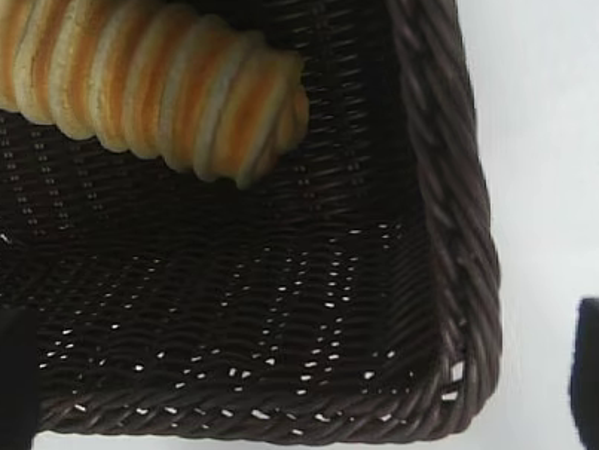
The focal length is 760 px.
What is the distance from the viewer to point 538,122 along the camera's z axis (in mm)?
269

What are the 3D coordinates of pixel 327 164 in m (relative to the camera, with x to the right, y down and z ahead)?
(0.010, -0.022, 0.276)

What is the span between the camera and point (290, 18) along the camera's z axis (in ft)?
0.88

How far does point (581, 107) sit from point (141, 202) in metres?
0.17

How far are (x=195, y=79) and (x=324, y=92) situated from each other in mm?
52

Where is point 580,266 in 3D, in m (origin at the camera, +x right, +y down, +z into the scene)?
(0.100, 0.015, 0.276)

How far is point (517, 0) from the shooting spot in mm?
260

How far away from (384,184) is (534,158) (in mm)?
55

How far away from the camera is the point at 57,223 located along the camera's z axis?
32.3cm

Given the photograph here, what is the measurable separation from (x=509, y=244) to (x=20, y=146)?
20.0 cm

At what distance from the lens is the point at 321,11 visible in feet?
0.87

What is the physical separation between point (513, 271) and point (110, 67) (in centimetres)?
16.1

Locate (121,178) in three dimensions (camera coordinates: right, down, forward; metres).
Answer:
(-0.072, -0.019, 0.305)

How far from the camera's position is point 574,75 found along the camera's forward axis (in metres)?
0.26

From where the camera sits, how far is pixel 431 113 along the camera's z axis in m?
0.17

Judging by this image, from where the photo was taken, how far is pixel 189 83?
24.0 cm

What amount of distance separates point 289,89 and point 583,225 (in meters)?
0.12

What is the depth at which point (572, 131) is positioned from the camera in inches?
10.48
